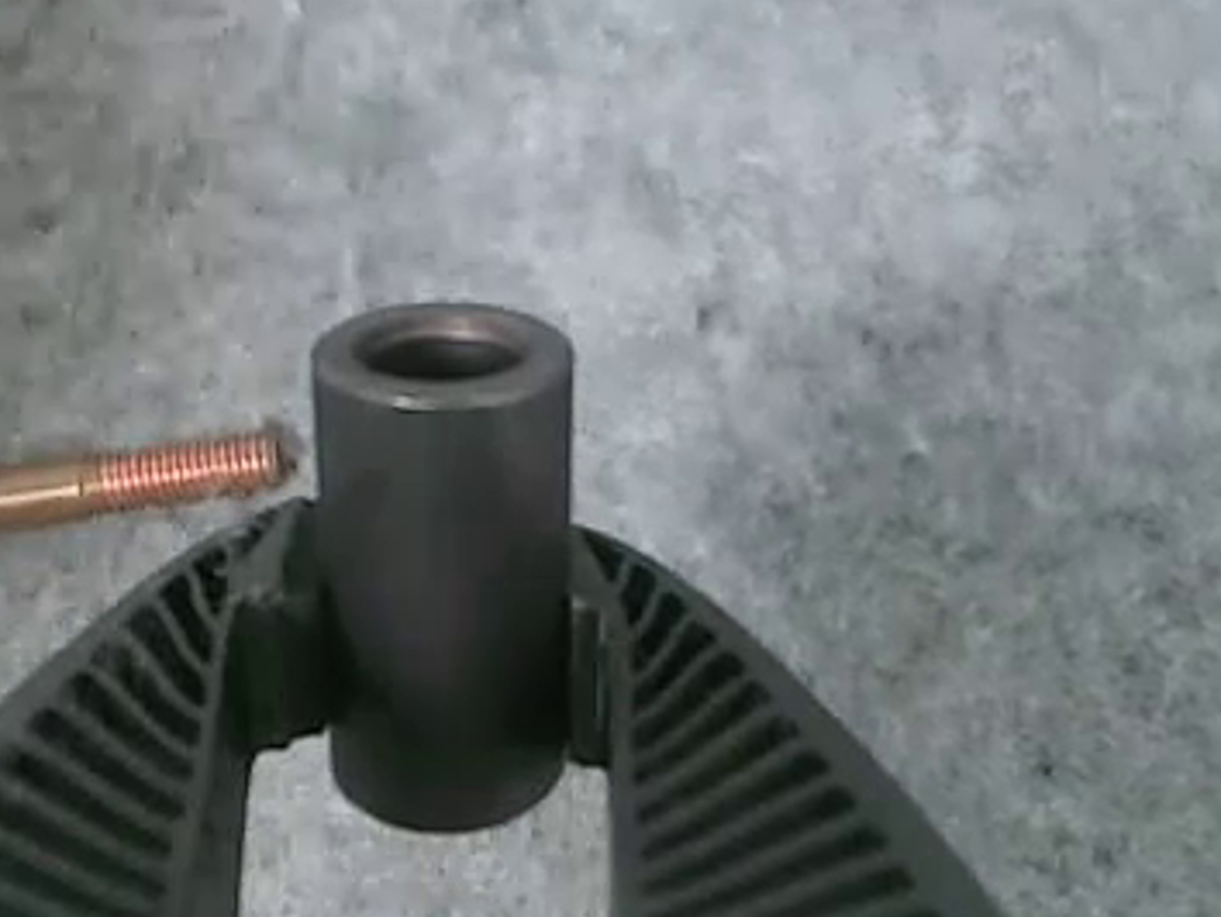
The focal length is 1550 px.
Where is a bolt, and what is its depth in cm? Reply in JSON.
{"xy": [39, 491], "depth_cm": 23.8}
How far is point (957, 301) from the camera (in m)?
0.246
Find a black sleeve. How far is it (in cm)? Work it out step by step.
Location: (443, 546)
Edge pixels: (443, 305), (443, 832)
Span in the image = 832 - 305 = 527 px
True span ≈ 4.3 cm
Depth = focal length * true span / span in the image = 1550 * 4.3 / 527 = 12.6 cm
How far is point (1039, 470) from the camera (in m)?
0.233
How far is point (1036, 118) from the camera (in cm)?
25.8
